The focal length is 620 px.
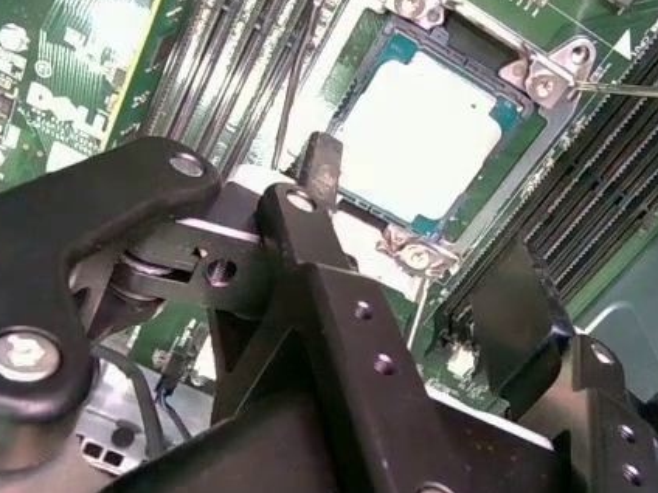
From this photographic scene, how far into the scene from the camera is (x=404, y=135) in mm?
190

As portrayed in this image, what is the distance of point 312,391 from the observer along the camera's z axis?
8.0 centimetres

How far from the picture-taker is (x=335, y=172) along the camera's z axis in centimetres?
13.6

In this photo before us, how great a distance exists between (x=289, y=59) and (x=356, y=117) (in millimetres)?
26

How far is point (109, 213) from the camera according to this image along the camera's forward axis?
0.089m

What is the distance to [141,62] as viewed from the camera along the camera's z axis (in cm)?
16.6

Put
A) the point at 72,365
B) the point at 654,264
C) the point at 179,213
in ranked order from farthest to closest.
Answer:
the point at 654,264, the point at 179,213, the point at 72,365

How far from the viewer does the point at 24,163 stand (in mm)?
218

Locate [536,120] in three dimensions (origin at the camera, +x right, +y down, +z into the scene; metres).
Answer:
(0.065, -0.040, 0.190)

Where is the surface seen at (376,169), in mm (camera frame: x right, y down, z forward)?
(15, -25, 198)

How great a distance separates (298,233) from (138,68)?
8.8 centimetres

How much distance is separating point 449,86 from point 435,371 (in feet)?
0.392

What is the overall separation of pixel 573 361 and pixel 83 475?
0.282ft

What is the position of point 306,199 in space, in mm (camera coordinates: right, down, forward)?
(-4, -9, 117)

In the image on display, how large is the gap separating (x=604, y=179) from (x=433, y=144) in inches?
2.27

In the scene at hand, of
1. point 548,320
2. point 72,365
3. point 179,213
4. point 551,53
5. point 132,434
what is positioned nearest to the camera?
point 72,365

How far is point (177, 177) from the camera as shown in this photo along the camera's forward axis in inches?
4.09

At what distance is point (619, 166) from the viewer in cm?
19.2

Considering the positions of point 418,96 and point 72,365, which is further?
point 418,96

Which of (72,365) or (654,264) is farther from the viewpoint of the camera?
(654,264)

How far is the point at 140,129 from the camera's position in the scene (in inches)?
7.83

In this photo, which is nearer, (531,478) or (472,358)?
(531,478)

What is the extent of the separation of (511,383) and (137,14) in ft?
0.494
